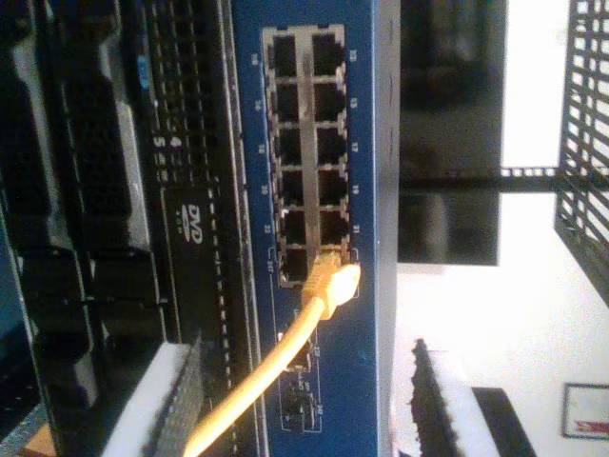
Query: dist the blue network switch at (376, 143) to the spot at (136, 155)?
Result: Approx. 77 mm
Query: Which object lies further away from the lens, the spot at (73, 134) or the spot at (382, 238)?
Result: The spot at (382, 238)
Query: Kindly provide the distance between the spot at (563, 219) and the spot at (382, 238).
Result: Approx. 414 mm
